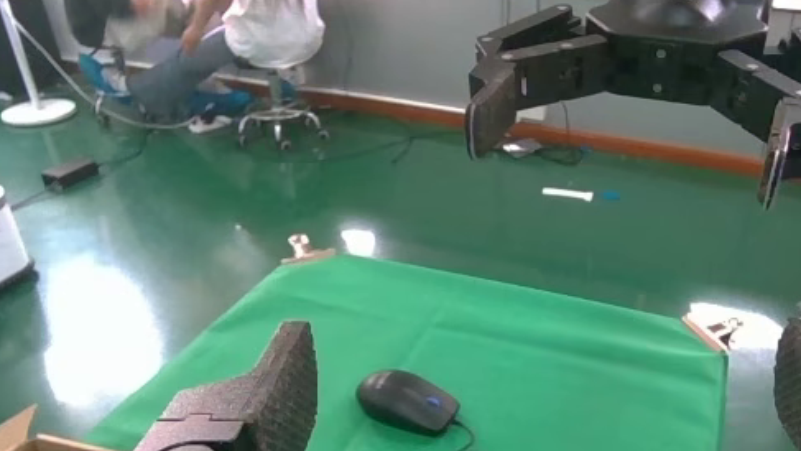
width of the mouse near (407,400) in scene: 0.055 m
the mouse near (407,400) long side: 0.101 m
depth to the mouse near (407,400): 0.685 m
